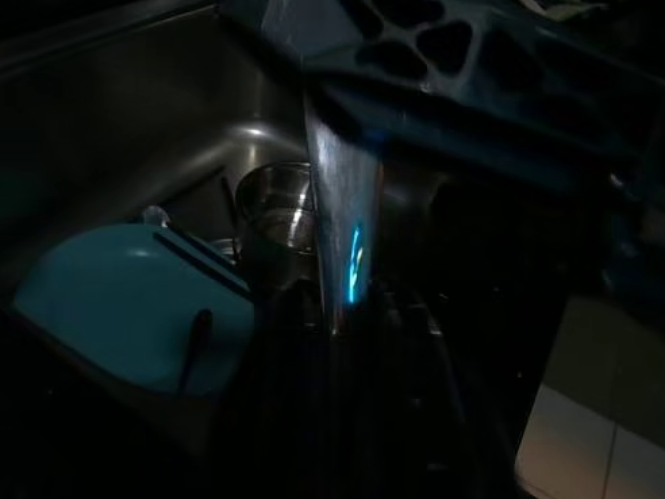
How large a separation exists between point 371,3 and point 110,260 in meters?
0.479

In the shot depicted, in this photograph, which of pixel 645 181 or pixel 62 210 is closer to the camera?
pixel 645 181

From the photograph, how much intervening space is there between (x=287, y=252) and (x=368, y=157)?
1.359 feet

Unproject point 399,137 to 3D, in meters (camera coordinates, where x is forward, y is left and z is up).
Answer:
(0.087, -0.011, 0.018)

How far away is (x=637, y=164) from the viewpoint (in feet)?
0.293

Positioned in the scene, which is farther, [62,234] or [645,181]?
[62,234]

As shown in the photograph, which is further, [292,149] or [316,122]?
[292,149]

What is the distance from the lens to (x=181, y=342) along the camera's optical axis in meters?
0.470

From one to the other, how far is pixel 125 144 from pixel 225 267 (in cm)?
16.6

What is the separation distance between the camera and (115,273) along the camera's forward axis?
0.502m

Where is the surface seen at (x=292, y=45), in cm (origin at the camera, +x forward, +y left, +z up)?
(8.4, 0.6, 3.2)

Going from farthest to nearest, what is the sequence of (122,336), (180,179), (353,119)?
(180,179) > (122,336) > (353,119)

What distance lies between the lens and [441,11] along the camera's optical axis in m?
0.089

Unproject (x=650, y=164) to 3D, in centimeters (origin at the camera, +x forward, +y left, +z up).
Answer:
(9.0, -5.1, 1.4)

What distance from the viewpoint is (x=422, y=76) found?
0.280ft

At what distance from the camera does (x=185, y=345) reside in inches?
18.46

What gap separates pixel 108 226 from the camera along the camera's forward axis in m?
0.533

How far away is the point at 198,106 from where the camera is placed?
2.018ft

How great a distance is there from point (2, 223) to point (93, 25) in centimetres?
19.4

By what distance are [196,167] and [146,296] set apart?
0.666 feet

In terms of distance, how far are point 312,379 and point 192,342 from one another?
16.42 inches

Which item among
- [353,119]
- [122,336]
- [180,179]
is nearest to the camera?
[353,119]

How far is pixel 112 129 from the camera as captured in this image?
0.524 metres
